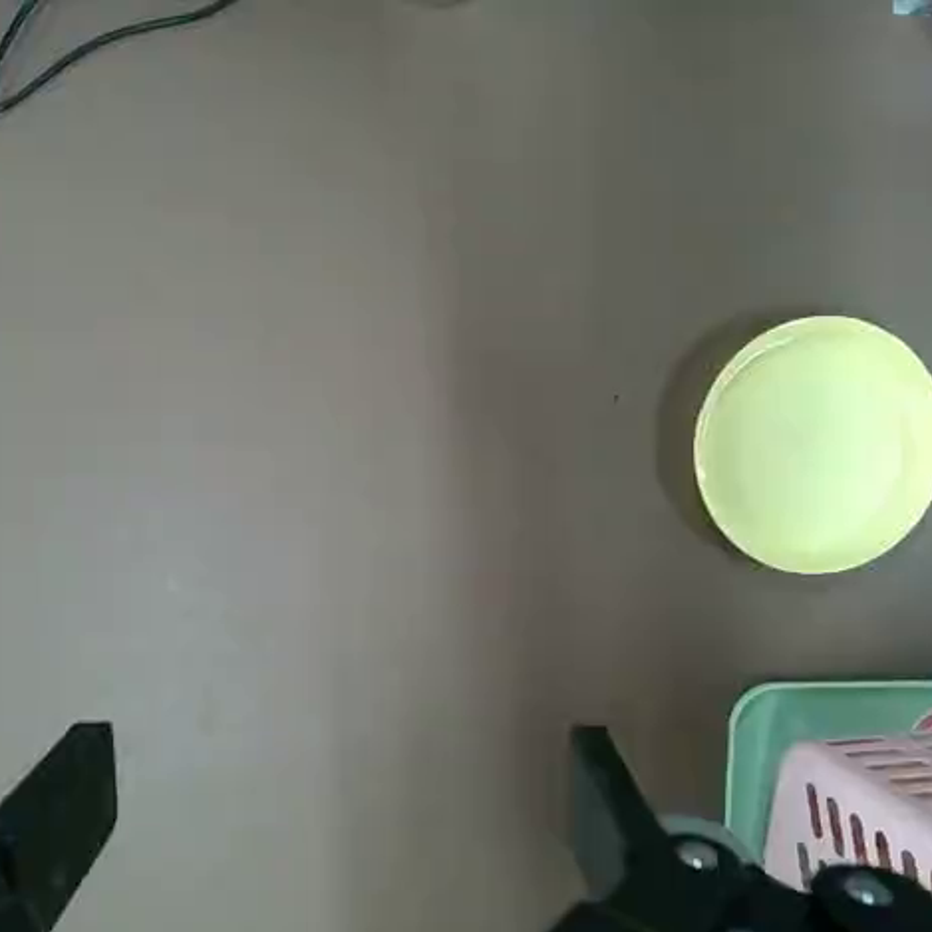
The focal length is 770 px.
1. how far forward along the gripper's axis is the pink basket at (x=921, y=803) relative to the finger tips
9.4 inches
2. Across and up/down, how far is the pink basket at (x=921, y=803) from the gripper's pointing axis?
Right: 11.3 inches / down: 5.8 inches
